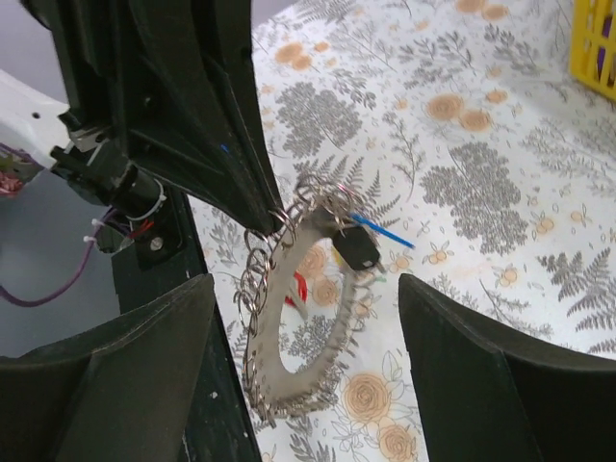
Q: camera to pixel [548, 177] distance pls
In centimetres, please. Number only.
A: 35.5
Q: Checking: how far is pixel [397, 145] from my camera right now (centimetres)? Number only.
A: 43.4
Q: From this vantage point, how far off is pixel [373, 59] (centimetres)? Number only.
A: 51.4
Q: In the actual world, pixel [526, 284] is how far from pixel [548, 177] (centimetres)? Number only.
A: 11.1
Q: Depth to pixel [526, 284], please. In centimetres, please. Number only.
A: 32.0
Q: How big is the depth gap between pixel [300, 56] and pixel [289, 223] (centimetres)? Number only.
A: 39.2
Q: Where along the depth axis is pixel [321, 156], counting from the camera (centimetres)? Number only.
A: 46.6
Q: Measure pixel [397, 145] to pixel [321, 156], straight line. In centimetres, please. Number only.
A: 9.1
